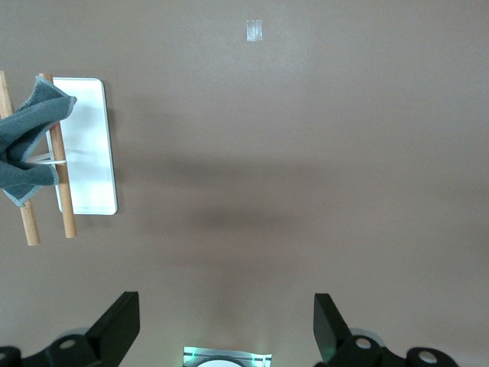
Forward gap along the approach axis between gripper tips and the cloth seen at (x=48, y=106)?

Roughly 21.9 centimeters

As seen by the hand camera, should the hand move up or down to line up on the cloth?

Up

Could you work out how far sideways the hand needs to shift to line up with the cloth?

Left: 24.0 centimeters

